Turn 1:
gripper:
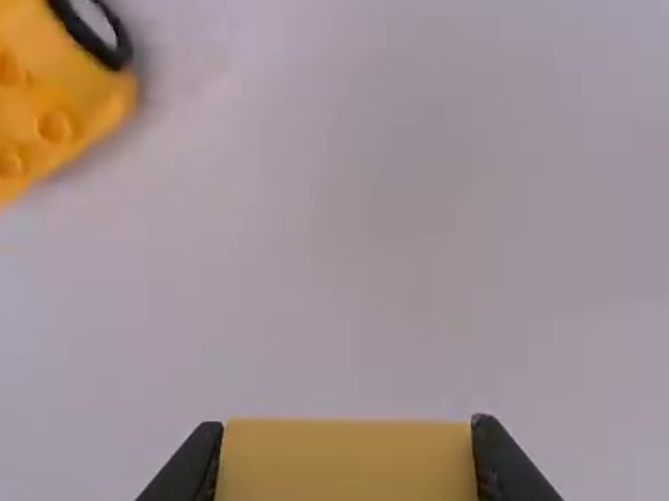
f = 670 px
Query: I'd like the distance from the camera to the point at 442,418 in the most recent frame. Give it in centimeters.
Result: 20.5 cm
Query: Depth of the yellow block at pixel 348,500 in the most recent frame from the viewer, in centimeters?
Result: 8.0 cm
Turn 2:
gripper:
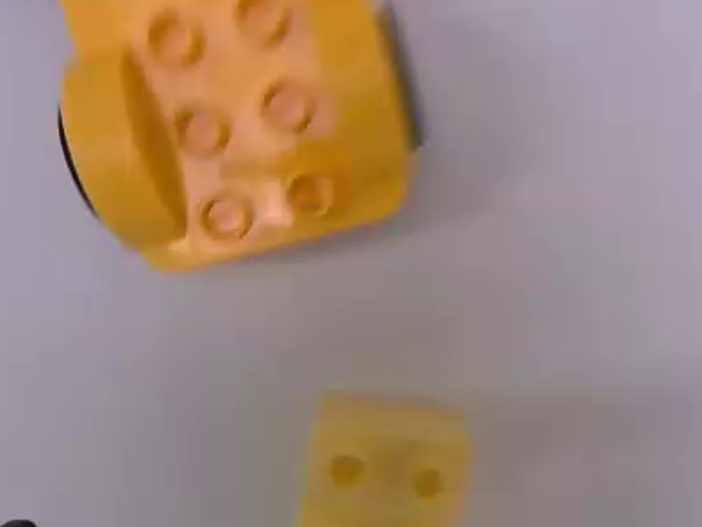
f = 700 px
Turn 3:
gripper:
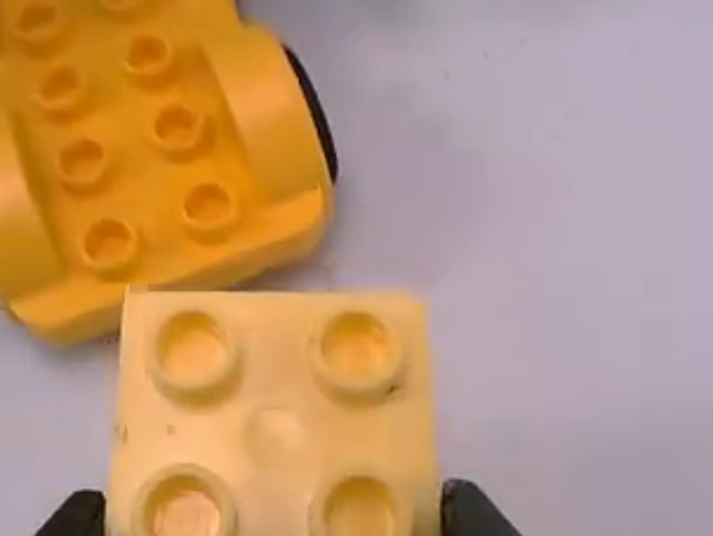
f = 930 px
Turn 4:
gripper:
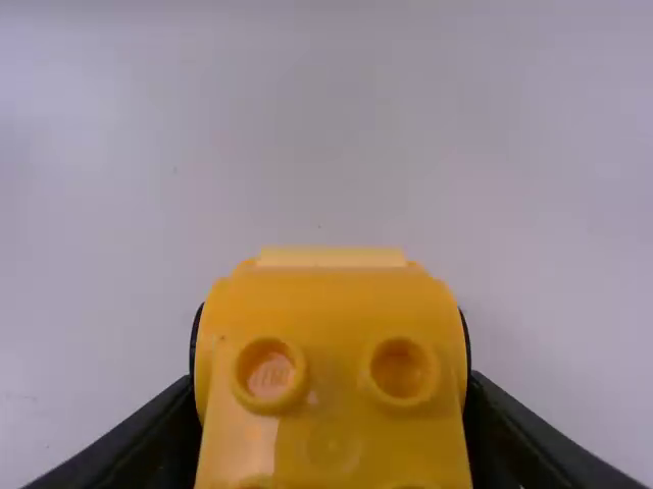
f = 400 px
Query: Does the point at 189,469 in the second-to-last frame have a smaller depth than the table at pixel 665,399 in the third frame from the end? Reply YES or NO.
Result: YES
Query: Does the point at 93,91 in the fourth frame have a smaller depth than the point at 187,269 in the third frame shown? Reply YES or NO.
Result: NO
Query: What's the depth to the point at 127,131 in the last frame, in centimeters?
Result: 15.9 cm
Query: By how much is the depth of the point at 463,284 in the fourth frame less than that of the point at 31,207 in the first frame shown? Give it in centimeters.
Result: 5.7 cm
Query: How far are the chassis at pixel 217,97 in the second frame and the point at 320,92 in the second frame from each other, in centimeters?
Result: 1.9 cm
